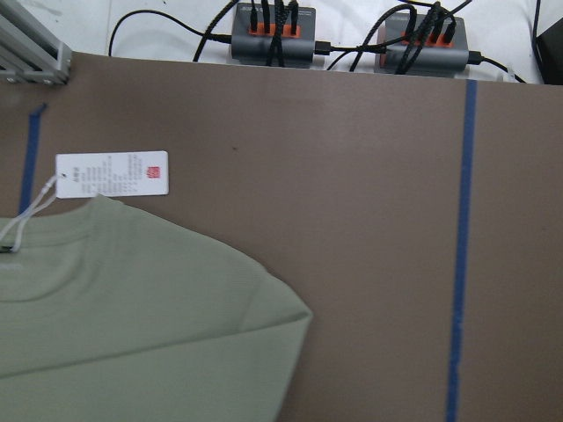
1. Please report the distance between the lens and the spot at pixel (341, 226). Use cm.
37.2 centimeters
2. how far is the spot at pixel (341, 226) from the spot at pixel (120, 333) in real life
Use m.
0.219 meters
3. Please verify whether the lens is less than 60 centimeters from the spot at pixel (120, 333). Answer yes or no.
yes
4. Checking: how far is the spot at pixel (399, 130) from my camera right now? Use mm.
379 millimeters
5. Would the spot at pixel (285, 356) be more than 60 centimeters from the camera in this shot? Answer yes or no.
no
